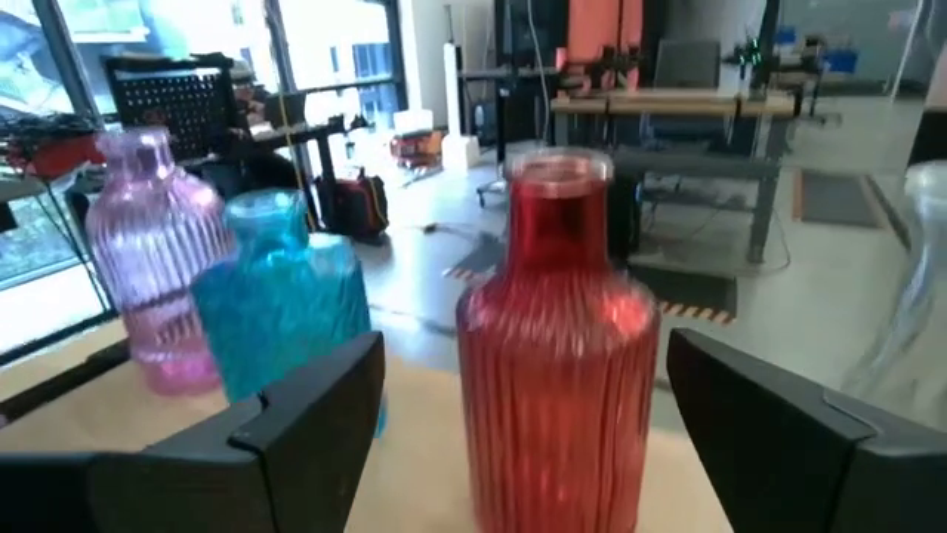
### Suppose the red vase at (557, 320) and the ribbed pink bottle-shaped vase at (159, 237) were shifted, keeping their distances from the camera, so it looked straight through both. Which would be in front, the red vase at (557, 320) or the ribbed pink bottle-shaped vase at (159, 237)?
the red vase

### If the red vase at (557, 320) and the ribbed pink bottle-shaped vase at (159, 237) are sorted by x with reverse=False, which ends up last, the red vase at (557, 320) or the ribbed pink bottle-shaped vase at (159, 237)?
the red vase

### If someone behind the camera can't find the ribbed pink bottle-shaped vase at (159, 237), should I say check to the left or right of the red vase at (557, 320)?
left

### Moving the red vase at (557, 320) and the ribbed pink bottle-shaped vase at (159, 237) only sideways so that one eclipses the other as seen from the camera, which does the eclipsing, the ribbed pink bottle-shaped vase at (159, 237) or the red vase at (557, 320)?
the red vase

